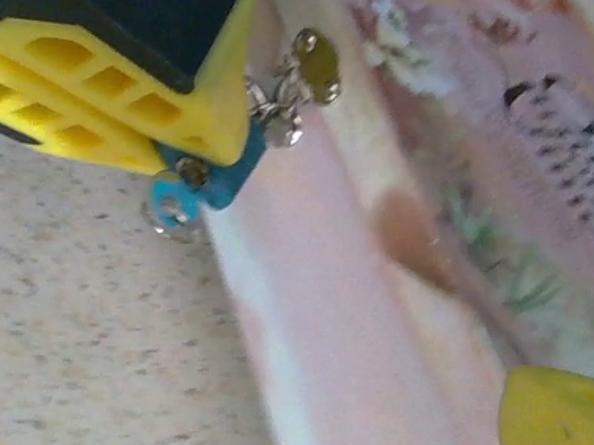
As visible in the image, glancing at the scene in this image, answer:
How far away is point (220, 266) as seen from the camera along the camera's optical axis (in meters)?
0.248

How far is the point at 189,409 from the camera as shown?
220 millimetres

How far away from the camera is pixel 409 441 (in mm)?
155

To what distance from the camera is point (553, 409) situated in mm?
85

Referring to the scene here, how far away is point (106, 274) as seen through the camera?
8.89 inches

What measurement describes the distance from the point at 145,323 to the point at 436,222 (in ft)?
0.403

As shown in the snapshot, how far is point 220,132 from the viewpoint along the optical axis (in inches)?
5.10

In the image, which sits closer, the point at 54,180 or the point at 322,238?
the point at 322,238

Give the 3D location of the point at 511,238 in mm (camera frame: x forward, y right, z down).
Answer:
(161, 53, 4)

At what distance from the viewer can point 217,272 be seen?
246 mm

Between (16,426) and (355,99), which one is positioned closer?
(355,99)

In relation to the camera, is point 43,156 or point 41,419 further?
point 43,156

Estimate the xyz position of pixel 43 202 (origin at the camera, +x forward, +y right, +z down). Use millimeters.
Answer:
(226, -96, -8)

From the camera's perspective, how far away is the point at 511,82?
0.670ft

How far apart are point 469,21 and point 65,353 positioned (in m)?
0.177

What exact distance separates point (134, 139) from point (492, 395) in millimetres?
94

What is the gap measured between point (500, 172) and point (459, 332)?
0.055 meters

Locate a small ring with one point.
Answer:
(170, 211)
